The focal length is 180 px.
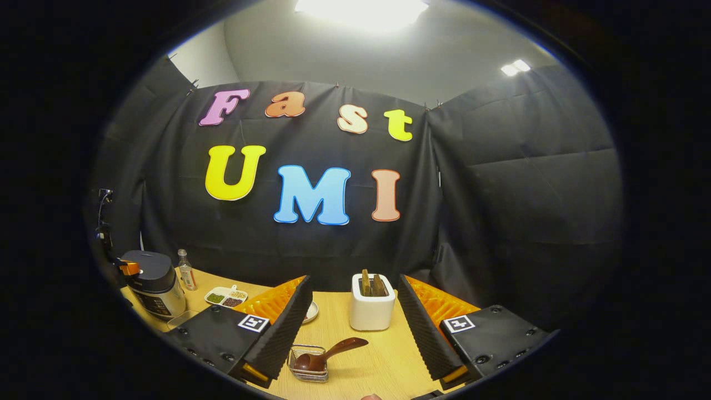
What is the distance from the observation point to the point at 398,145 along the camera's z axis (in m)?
1.002

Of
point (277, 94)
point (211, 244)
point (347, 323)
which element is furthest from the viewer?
point (277, 94)

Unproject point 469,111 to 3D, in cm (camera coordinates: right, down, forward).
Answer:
(69.8, -64.7, 79.9)

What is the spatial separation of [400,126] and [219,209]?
118.1 centimetres

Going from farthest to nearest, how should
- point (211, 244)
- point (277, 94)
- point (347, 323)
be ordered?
point (277, 94)
point (211, 244)
point (347, 323)

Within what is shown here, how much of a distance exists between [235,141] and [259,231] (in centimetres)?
56.2

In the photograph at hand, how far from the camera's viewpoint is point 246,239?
2.350ft

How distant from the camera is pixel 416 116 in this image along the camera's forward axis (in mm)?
1097

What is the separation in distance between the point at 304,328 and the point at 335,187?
694mm

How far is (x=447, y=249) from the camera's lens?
2.811 feet

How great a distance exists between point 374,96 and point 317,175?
0.803 m

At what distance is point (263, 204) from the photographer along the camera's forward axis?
76.0 cm

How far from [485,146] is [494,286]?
2.548 ft

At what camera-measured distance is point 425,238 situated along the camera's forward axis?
939mm

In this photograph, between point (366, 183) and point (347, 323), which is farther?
point (366, 183)

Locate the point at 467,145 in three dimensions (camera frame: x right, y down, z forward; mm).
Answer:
(623, -368, 808)

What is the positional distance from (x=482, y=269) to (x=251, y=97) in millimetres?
1710

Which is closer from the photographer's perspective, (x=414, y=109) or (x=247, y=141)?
(x=247, y=141)

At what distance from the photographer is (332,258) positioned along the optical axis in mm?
818

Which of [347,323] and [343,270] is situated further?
[343,270]

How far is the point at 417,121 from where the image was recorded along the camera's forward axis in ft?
3.561

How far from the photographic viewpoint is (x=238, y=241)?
703 mm

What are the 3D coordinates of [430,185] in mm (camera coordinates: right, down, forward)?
(435, -124, 988)
